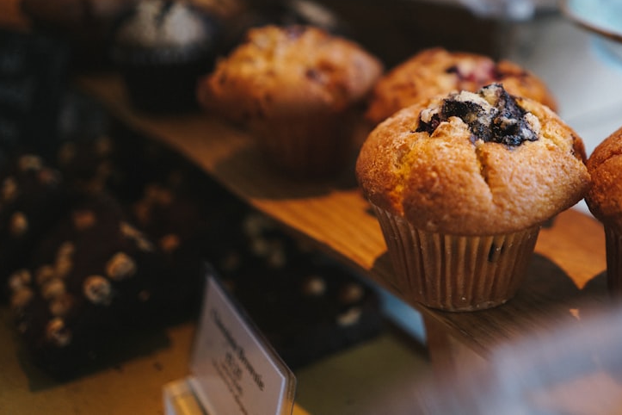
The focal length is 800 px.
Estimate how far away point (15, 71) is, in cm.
52.1
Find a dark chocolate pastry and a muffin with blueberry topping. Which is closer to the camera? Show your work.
Dark chocolate pastry: at (85, 287), depth ~ 38.5 cm
Muffin with blueberry topping: at (468, 192), depth ~ 28.5 cm
Compare the depths: 28.5 < 38.5
Answer: muffin with blueberry topping
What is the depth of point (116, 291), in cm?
38.8
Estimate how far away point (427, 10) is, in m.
0.495
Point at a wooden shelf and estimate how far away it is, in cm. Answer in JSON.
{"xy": [360, 230], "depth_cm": 37.2}
